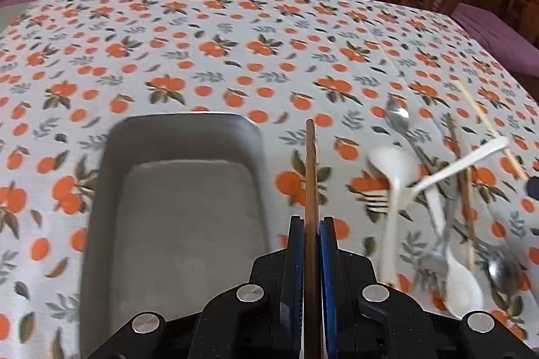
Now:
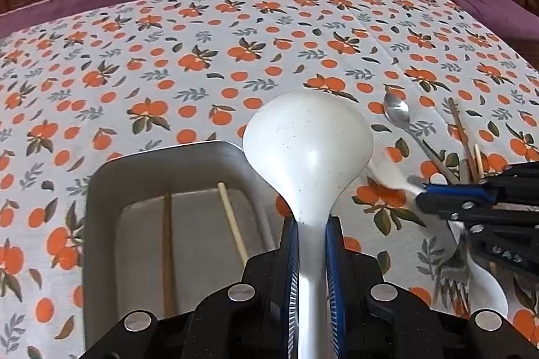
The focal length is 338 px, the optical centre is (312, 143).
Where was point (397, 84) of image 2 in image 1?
[400, 94]
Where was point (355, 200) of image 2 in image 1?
[349, 188]
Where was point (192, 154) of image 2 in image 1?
[205, 123]
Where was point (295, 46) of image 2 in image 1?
[309, 48]
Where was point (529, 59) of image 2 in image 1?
[530, 91]
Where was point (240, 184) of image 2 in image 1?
[246, 158]
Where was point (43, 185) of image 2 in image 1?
[56, 137]
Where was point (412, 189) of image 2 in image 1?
[403, 187]
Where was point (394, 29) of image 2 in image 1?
[404, 46]
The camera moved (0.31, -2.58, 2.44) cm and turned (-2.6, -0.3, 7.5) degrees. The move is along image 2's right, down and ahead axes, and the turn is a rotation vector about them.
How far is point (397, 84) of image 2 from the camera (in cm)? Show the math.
Match in image 1: (400, 94)
Lens distortion: small
Corrected for the turn = (400, 94) rotated by (2.6, 0.3, -7.5) degrees = (394, 67)
Disparity in y = 67 - 84 = -17 px
Pixels from centre = 67 - 143 = -76 px
Depth = (focal length * move down - pixels from centre * move ahead) / disparity = (338 * (-2.58) - (-76) * 2.44) / (-17) = (-872.04 - (-185.44)) / (-17) = -686.6 / (-17) = 40.4 cm
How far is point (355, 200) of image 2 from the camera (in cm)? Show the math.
Match in image 1: (349, 188)
Lens distortion: small
Corrected for the turn = (349, 188) rotated by (2.6, 0.3, -7.5) degrees = (355, 167)
Disparity in y = 167 - 200 = -33 px
Pixels from centre = 167 - 143 = 24 px
Depth = (focal length * move down - pixels from centre * move ahead) / disparity = (338 * (-2.58) - 24 * 2.44) / (-33) = (-872.04 - 58.56) / (-33) = -930.6 / (-33) = 28.2 cm
